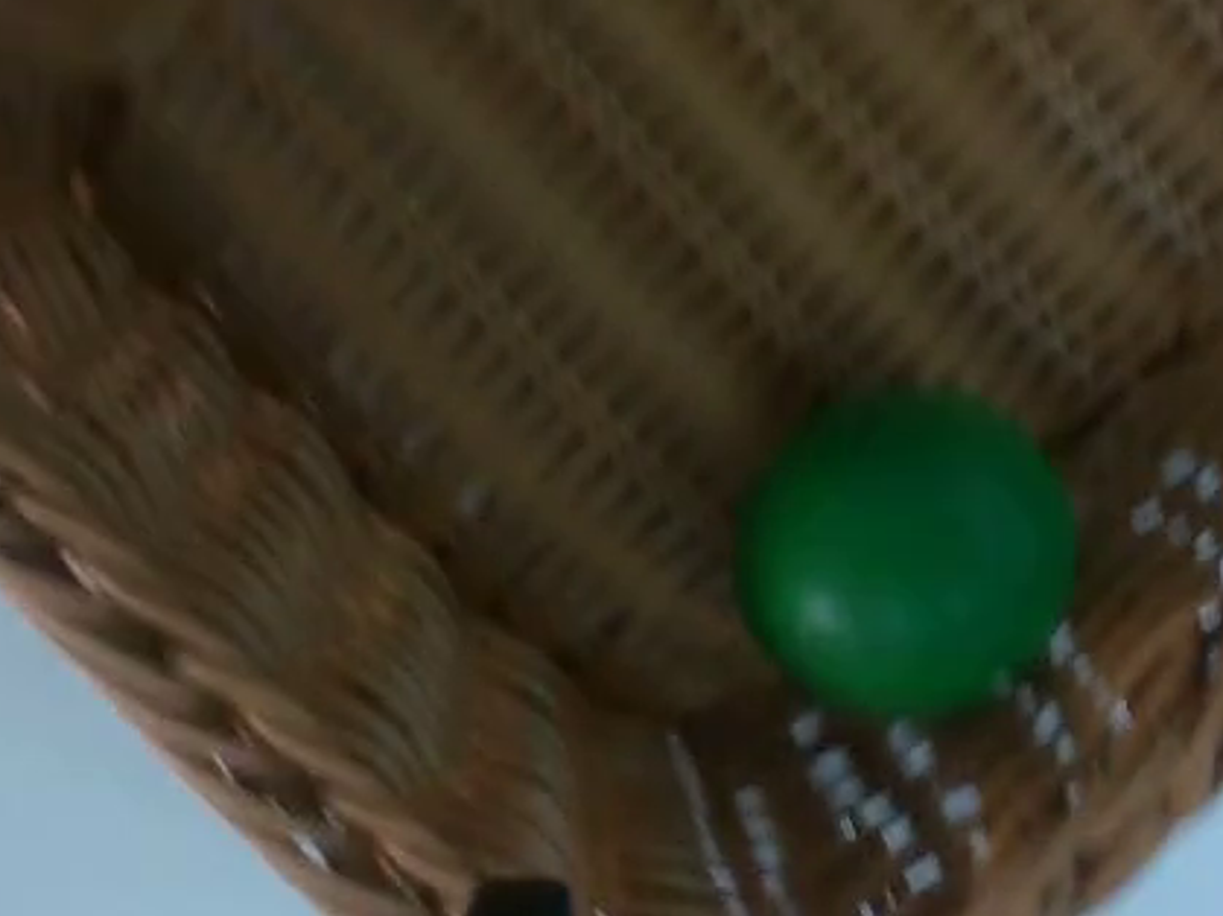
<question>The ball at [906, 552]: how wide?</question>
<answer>0.041m</answer>
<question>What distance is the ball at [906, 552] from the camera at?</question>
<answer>0.217m</answer>
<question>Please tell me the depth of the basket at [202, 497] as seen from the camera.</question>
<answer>0.229m</answer>
